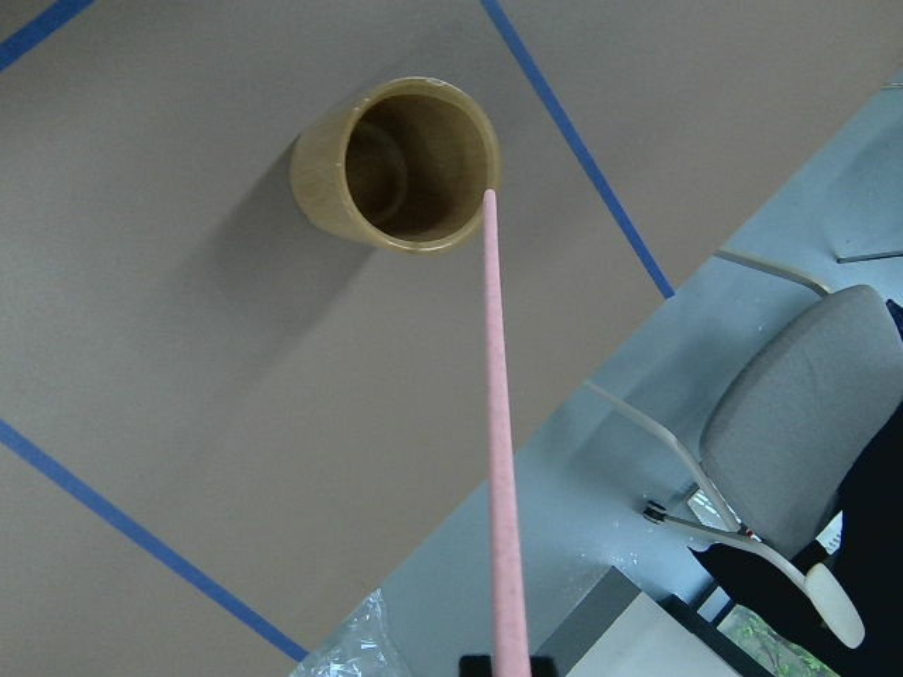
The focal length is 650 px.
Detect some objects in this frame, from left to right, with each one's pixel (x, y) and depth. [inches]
1. tan cup: [408, 165], 16.6 in
2. gray chair: [776, 449], 48.6 in

